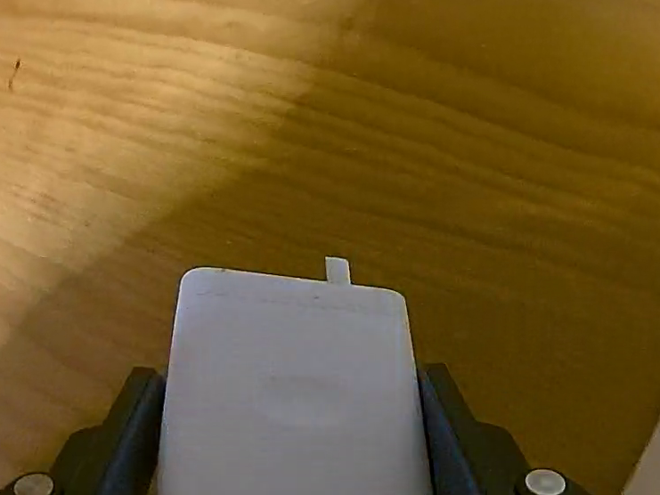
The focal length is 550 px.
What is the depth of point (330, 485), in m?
0.09
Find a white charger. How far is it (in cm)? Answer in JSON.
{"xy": [294, 436], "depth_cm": 9.6}
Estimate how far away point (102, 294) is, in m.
0.26
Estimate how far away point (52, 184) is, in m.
0.29
